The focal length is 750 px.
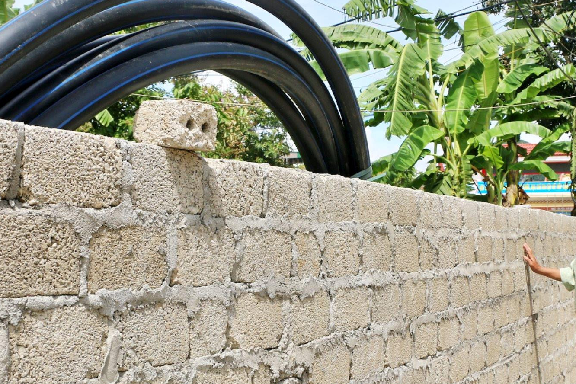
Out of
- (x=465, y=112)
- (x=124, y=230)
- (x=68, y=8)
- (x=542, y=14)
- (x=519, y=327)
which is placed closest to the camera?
(x=124, y=230)

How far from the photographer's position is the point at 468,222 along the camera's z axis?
178 inches

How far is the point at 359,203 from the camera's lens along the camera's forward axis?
3217mm

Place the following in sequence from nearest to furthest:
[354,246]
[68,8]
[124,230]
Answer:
[124,230] → [68,8] → [354,246]

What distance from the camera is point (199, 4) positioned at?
3150mm

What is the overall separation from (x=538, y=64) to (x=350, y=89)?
13.8 metres

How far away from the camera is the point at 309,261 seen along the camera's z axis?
284 cm

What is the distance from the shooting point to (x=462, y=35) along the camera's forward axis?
12290 millimetres

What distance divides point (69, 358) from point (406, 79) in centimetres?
995

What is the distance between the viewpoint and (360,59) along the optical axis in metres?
11.6

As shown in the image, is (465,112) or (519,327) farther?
(465,112)

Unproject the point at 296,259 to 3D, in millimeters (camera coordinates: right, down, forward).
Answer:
(35, 246, 2751)

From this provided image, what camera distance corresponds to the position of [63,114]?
8.72ft

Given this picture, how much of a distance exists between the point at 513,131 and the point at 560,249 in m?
4.68

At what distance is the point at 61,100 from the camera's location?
2.68 m

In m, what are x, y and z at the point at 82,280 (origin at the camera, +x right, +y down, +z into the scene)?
(-0.50, 0.22, 1.89)

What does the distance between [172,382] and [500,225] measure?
349cm

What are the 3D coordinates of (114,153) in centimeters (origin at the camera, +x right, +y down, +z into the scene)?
(-44, -10, 197)

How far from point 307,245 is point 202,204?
666 mm

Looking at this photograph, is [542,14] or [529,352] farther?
[542,14]

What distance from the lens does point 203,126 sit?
2.19 m

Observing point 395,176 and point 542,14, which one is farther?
point 542,14

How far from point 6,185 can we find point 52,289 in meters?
0.27
